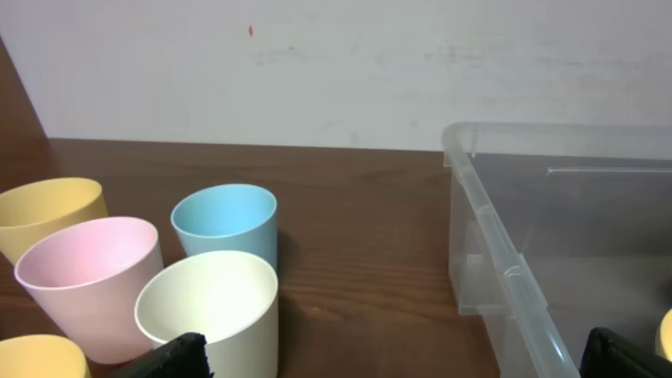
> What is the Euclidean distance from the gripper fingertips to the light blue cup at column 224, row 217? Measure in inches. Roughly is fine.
Approximately 11 inches.
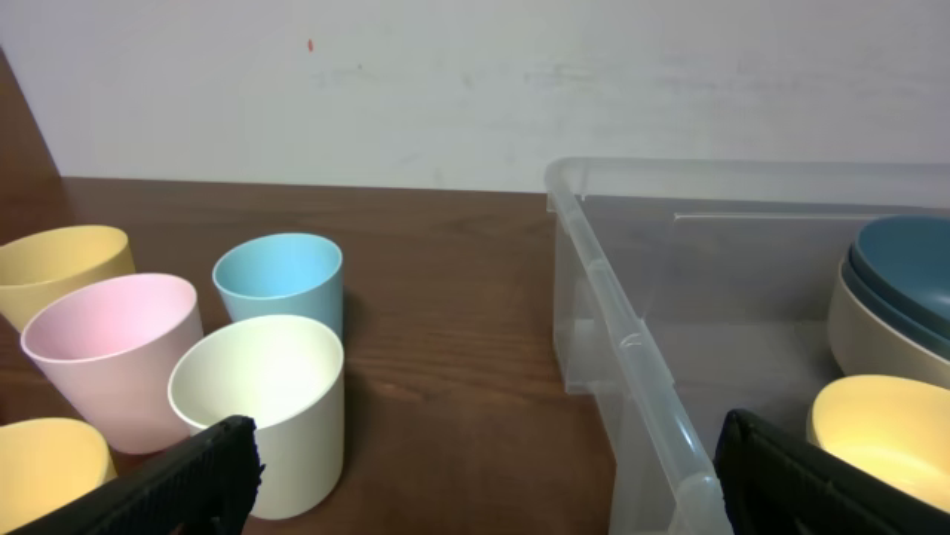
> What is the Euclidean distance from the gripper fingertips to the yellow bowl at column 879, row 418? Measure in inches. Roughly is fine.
Approximately 11 inches.
